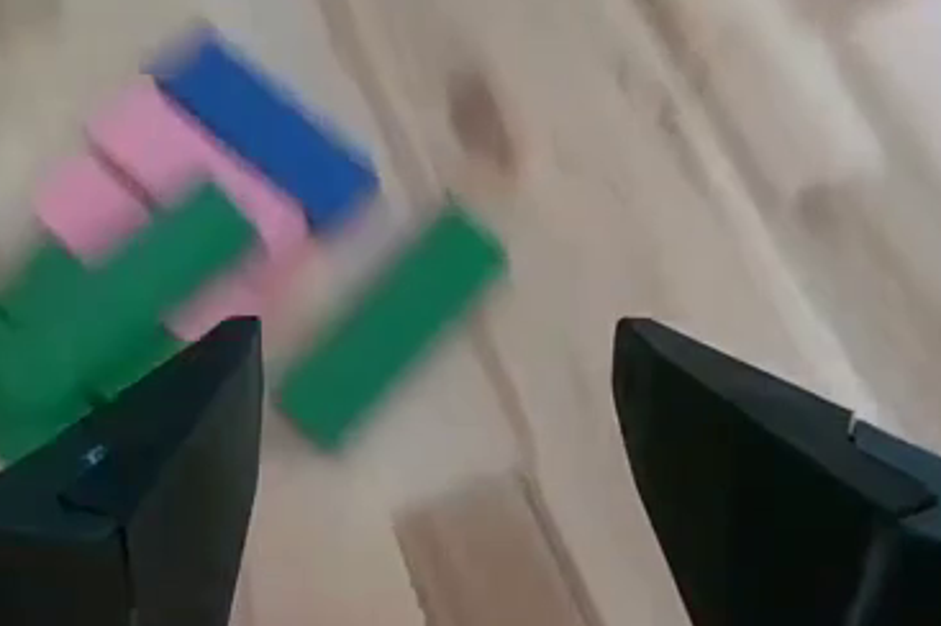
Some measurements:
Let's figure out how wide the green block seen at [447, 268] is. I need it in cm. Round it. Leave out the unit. 2
